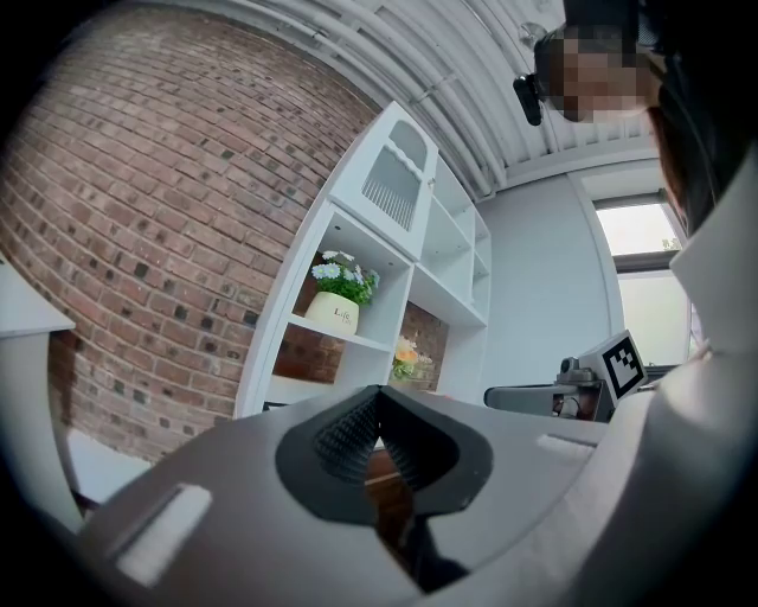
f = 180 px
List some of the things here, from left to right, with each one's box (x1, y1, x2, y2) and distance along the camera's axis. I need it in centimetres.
- white shelf cabinet: [236, 103, 492, 417]; 45.1 cm
- white flower pot: [306, 292, 359, 336]; 39.0 cm
- orange flower bouquet: [392, 336, 432, 379]; 50.6 cm

